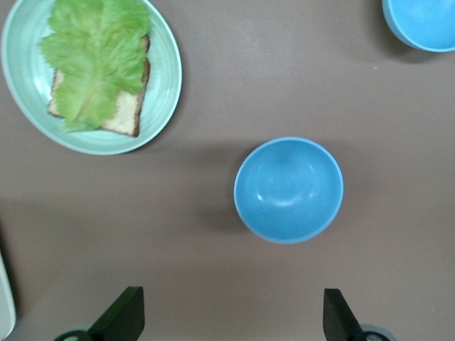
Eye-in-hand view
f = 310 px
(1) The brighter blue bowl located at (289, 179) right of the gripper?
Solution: Yes
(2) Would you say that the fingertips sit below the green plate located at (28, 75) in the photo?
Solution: Yes
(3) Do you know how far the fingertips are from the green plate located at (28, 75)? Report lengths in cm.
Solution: 37.2
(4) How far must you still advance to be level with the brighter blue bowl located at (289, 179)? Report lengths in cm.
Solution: 25.2
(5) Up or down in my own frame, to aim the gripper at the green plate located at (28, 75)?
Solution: up
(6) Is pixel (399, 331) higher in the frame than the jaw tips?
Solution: No
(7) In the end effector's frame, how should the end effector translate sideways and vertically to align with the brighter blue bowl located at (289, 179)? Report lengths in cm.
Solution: right 5.7, up 4.0
